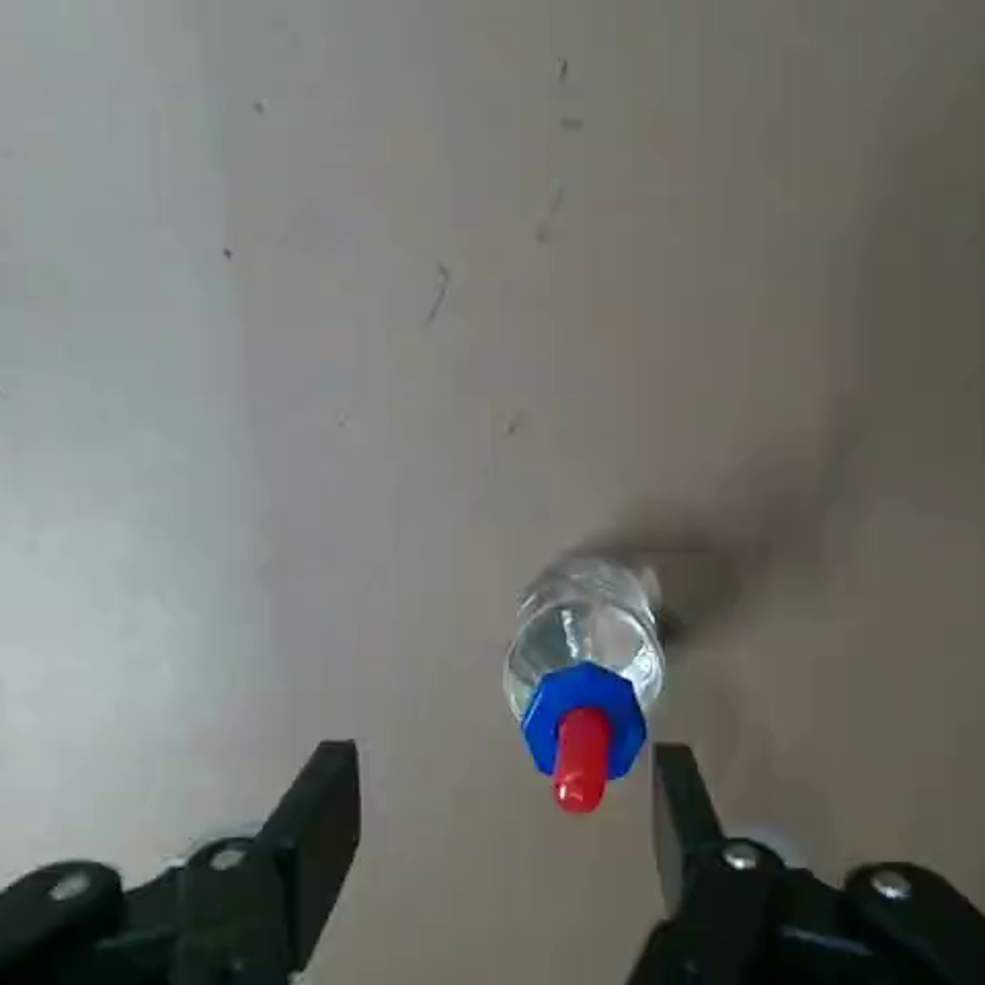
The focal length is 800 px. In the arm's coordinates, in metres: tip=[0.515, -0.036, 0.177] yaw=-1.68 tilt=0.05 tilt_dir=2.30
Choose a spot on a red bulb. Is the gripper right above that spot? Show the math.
Red bulb: pixel (583, 760)
Spot straight below the gripper: (544, 572)
Offset right in the image ~ 0.015 m
Offset up in the image ~ -0.024 m
Image right, in the arm's axes = (cos(yaw), sin(yaw)) = (cos(-1.68), sin(-1.68)) = (-0.109, -0.994)
Image up, in the arm's axes = (-sin(yaw), cos(yaw)) = (0.994, -0.109)
Move = offset right * image right + offset up * image up = 0.015 * (-0.109, -0.994) + (-0.024) * (0.994, -0.109) = (-0.025, -0.012) m
Target = tip + move = (0.515, -0.036) + (-0.025, -0.012) = (0.490, -0.048) m
Length of the move = sqrt((-0.025)**2 + (-0.012)**2) = 0.028 m
Lined up (within 0.02 m)? 0.028 >= 0.02, so no
